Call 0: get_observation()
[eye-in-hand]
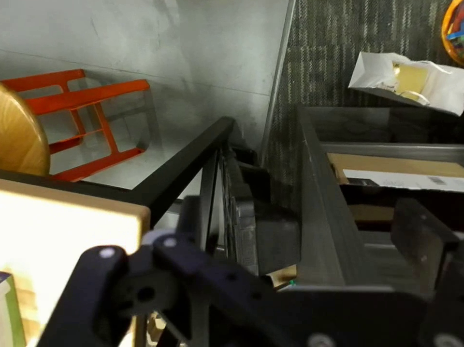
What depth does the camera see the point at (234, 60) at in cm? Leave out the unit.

136.9

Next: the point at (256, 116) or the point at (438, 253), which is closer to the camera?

point at (438, 253)

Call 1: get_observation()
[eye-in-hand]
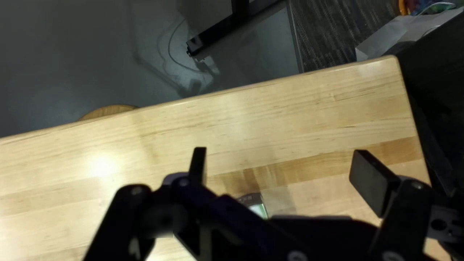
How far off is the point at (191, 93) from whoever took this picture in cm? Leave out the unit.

139.1

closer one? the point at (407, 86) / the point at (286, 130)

point at (286, 130)

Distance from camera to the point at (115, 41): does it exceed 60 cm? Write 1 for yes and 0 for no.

1

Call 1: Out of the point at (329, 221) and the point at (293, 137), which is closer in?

point at (329, 221)

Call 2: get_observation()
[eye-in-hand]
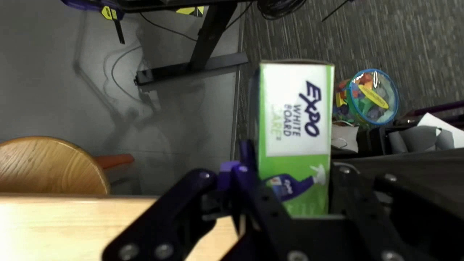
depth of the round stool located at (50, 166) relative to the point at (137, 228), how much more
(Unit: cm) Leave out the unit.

55.9

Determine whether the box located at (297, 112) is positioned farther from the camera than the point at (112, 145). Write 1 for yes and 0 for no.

0

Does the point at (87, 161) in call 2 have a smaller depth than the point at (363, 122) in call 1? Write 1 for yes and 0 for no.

0

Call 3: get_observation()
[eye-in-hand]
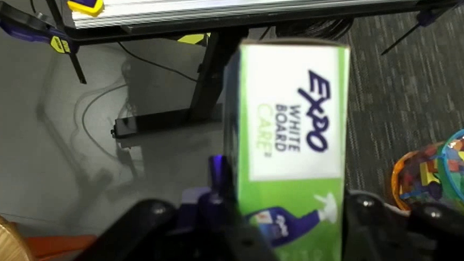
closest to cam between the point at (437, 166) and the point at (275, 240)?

point at (275, 240)

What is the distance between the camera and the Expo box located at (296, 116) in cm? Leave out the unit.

13.1

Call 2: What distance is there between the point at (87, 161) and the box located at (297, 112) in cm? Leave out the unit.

66.9

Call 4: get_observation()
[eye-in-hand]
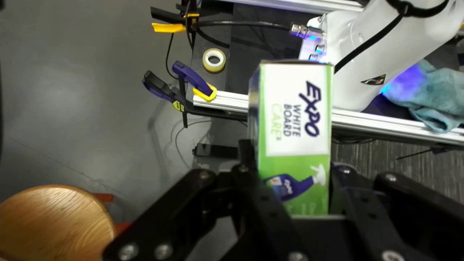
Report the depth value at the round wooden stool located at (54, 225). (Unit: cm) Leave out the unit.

65.5

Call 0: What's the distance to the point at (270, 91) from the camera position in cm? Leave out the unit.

137.5

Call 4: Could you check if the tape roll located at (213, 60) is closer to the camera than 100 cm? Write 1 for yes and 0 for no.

1

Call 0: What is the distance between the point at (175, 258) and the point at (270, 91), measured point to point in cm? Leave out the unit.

132.5

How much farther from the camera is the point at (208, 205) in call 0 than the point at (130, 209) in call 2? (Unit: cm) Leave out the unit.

80.8

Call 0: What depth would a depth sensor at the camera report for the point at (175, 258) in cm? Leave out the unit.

10.7

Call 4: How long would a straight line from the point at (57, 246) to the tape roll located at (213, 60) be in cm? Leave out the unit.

58.0

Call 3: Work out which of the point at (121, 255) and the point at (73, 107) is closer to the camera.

point at (121, 255)

